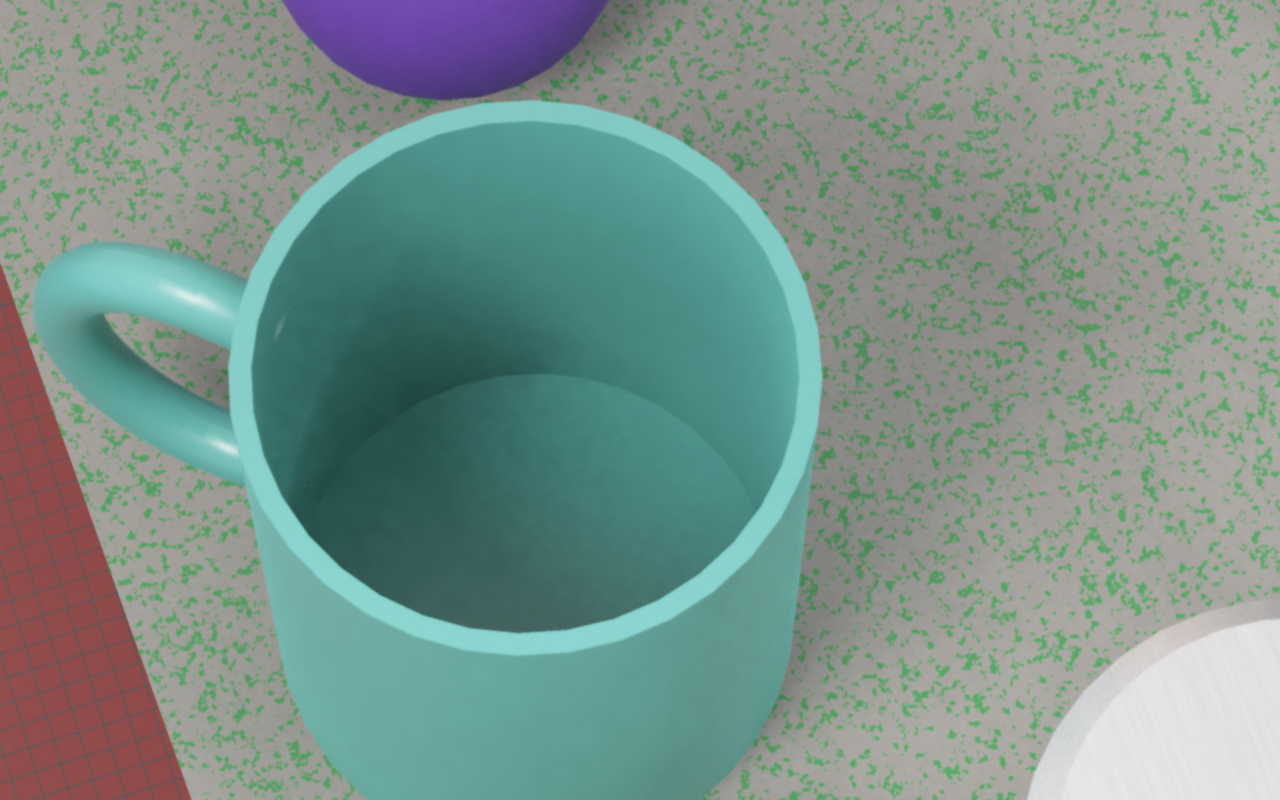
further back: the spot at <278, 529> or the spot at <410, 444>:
The spot at <410, 444>
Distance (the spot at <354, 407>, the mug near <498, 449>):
1.1 inches
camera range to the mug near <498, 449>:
29.2 inches
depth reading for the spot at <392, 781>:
27.8 inches
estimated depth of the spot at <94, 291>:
26.3 inches
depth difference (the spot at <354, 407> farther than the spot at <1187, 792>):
4.4 inches
